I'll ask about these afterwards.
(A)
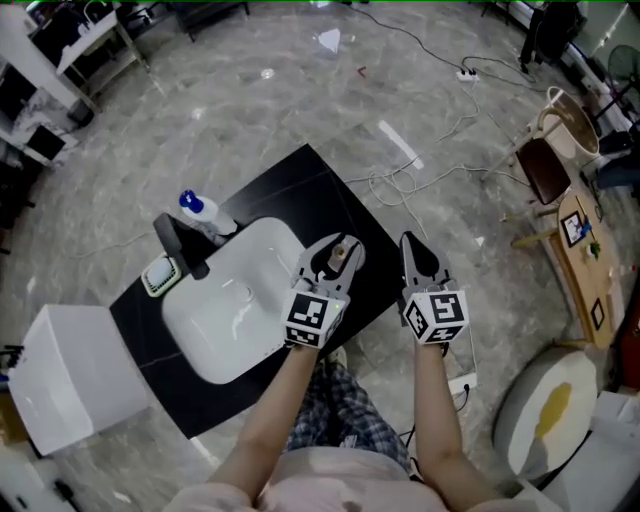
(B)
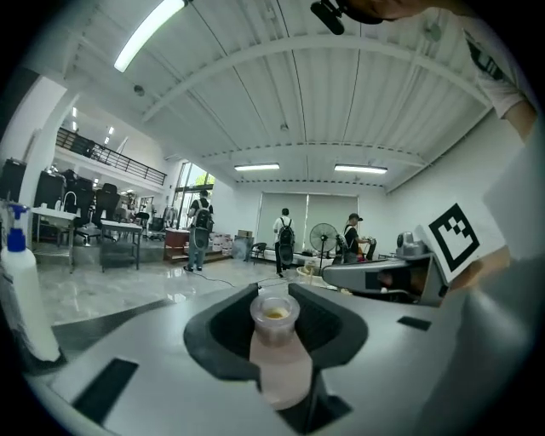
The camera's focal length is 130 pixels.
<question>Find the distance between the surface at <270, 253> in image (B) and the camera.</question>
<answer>About 4.7m.</answer>
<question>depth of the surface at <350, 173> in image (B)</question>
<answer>About 3.4m.</answer>
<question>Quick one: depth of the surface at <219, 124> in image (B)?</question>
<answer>About 2.2m.</answer>
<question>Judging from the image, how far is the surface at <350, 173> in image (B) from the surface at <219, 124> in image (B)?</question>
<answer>About 3.7m.</answer>
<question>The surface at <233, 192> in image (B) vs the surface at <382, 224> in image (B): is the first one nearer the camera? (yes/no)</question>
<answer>No.</answer>
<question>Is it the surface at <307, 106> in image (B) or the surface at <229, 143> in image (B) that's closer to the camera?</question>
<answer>The surface at <307, 106> in image (B).</answer>
